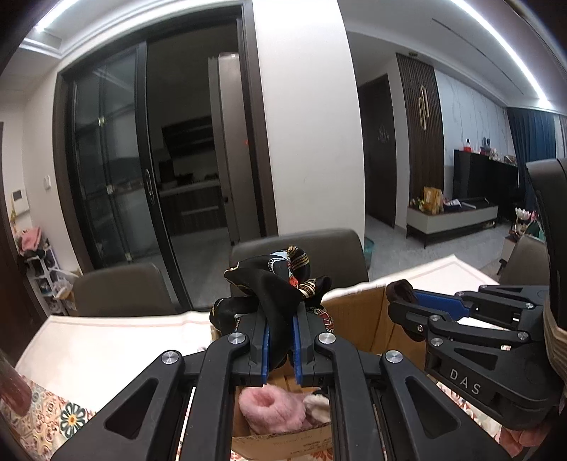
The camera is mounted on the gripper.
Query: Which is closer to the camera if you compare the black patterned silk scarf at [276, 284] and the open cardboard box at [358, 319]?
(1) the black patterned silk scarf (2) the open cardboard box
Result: 1
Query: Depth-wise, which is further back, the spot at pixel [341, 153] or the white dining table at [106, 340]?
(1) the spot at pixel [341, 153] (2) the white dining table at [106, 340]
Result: 1
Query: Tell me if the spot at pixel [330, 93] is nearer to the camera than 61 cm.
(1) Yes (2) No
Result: 2
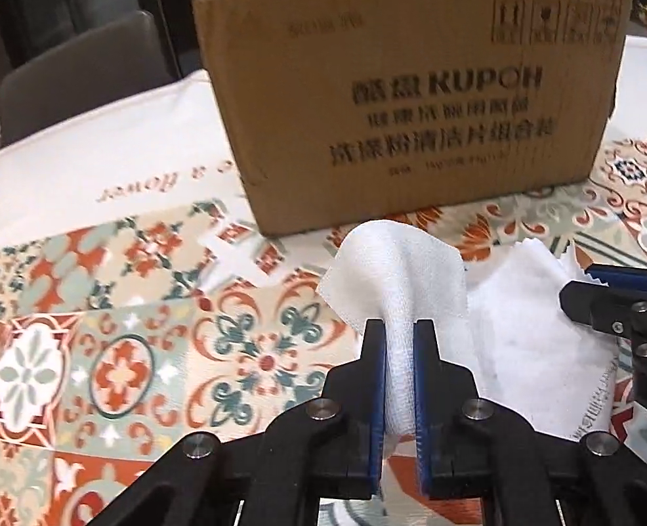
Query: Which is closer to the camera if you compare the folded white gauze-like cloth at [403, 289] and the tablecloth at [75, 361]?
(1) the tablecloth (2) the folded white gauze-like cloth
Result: 2
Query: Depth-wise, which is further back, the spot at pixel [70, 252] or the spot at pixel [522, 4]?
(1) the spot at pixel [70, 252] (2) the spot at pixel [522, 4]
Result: 1
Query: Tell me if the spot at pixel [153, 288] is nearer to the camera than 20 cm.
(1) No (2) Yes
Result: 1
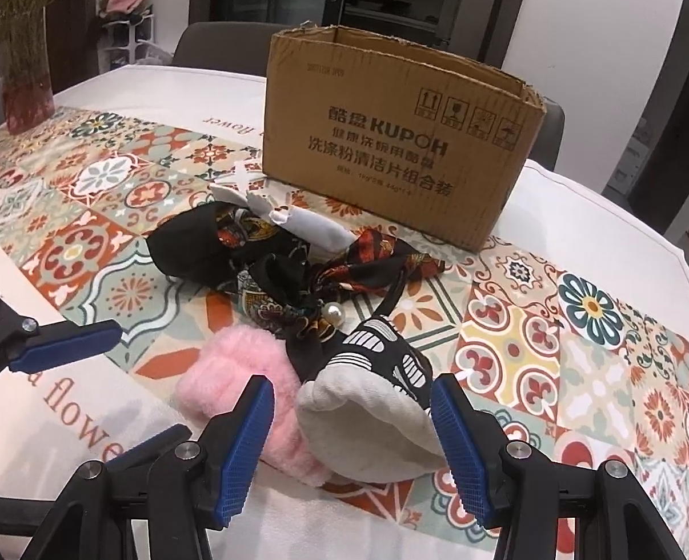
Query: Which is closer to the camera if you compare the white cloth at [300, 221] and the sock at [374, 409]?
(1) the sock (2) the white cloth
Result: 1
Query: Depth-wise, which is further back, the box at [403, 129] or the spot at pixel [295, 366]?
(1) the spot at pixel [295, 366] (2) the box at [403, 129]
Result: 2
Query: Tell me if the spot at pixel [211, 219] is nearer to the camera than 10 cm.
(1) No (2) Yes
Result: 1
